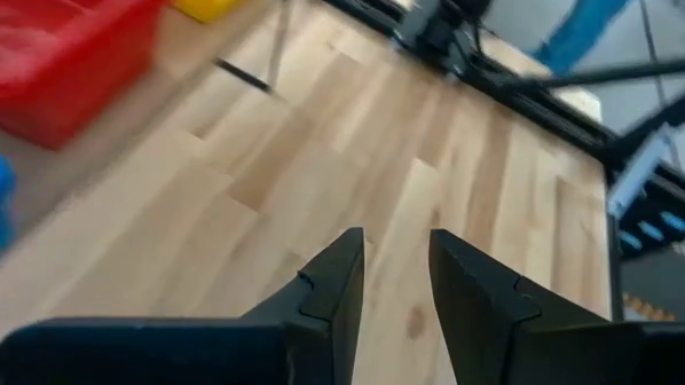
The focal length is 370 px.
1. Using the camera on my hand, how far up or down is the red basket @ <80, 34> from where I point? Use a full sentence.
Measured in the wrist cam image, the red basket @ <80, 34>'s vertical distance from the end effector's aim line is 0.061 metres up.
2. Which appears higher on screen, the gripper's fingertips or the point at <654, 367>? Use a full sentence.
The gripper's fingertips are higher in the photo.
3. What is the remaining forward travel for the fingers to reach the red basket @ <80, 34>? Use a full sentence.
Depth-wise, along the approach, the red basket @ <80, 34> lies in front of the fingers by 0.082 metres.
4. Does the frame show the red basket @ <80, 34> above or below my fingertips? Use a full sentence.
The red basket @ <80, 34> appears above the fingertips in the frame.
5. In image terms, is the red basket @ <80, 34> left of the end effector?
Yes.
